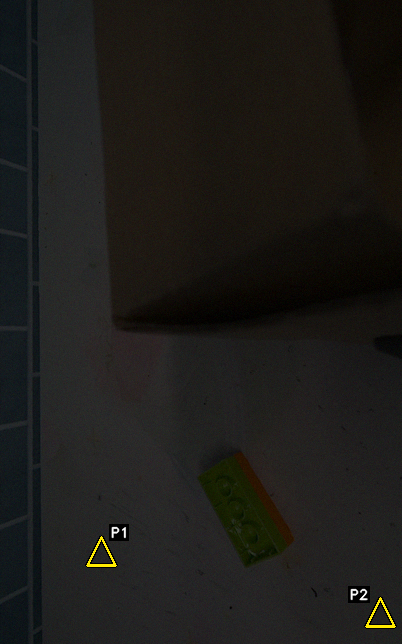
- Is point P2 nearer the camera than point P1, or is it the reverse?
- Point P2.
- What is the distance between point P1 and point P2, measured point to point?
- 10.7 in.
